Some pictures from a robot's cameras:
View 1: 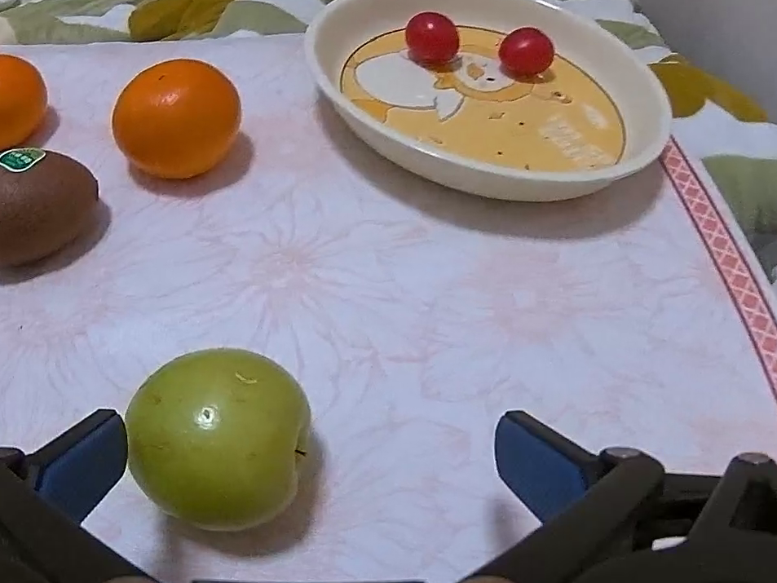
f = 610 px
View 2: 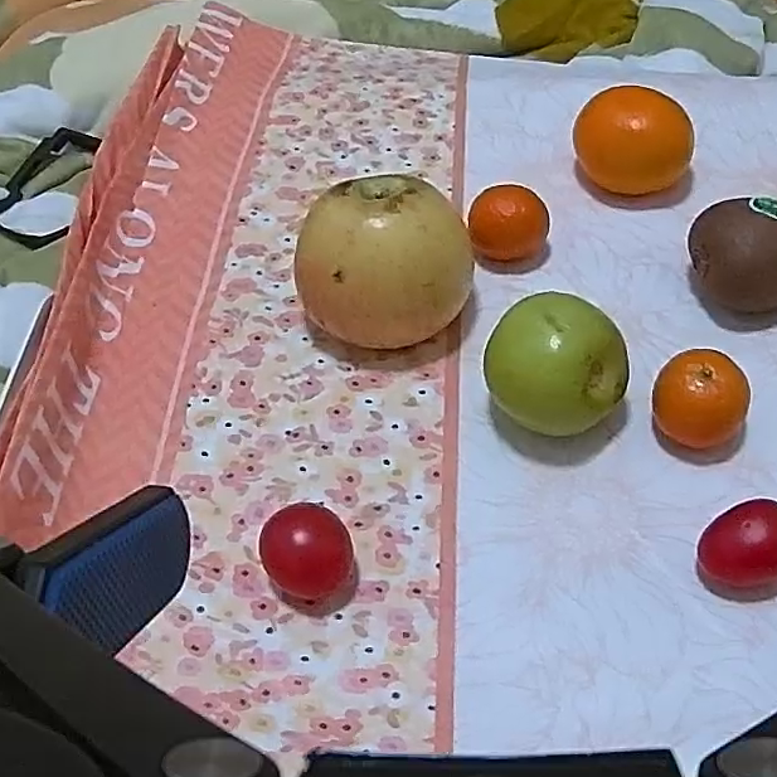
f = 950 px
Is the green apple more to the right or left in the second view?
Right.

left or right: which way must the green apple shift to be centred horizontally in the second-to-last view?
Right.

